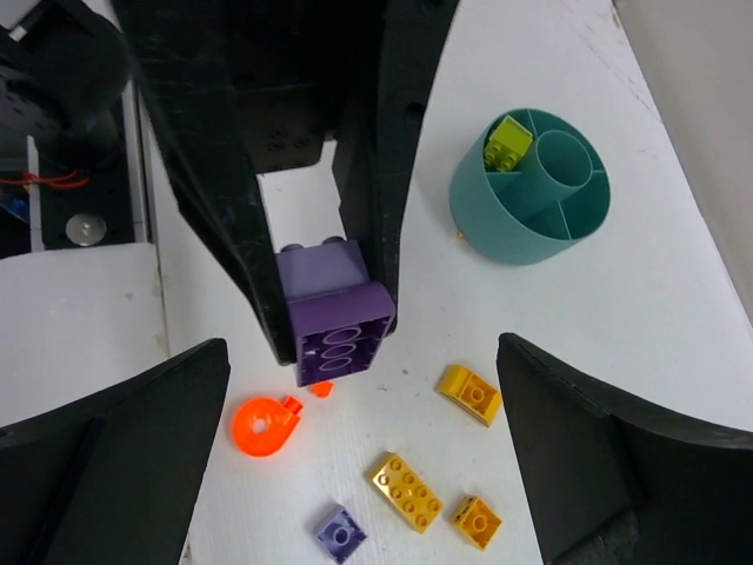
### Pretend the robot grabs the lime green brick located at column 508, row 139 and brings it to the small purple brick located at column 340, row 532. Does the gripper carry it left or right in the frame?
left

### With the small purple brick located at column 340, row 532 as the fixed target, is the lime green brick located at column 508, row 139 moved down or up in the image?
down

